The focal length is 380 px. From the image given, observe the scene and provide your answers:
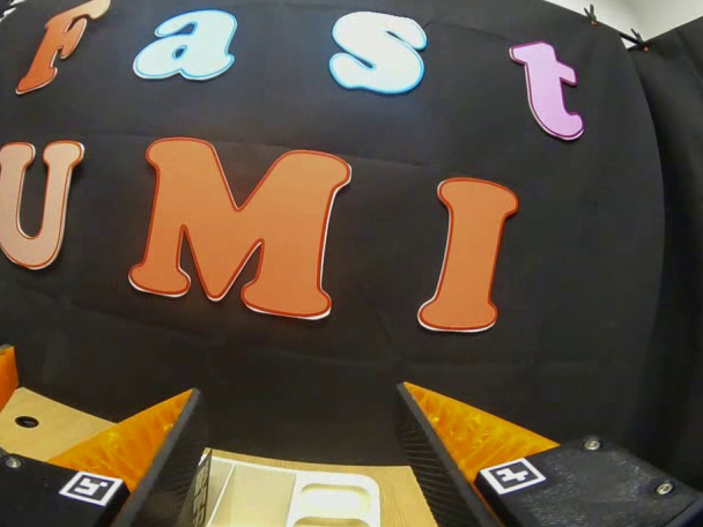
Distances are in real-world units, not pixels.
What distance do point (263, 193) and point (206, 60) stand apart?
0.336 metres

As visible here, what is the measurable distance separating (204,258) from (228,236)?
6.1 cm

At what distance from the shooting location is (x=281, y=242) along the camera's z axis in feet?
1.940

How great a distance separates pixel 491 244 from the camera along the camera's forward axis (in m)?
0.629

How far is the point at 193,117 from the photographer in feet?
1.867

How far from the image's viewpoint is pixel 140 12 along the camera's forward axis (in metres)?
0.556

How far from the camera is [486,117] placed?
0.621 m

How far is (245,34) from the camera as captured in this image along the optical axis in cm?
57.8

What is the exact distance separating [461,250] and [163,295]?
0.528 m

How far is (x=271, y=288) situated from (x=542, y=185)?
55.3 centimetres

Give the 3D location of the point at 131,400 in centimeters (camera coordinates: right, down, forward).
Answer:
(-44.4, 34.1, 63.2)

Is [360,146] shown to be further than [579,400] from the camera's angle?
No

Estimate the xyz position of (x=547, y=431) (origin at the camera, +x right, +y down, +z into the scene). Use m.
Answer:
(0.476, 0.445, 0.697)

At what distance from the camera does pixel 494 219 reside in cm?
62.6

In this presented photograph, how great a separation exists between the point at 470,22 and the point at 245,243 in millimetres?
712

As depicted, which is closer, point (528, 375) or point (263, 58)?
point (263, 58)

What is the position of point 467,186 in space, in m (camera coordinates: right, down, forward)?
(0.207, -0.147, 0.616)

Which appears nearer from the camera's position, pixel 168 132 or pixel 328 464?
pixel 168 132

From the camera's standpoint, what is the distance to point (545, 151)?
64.0 cm

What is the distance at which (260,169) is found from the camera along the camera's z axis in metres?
0.580

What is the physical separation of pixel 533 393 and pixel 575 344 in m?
0.143
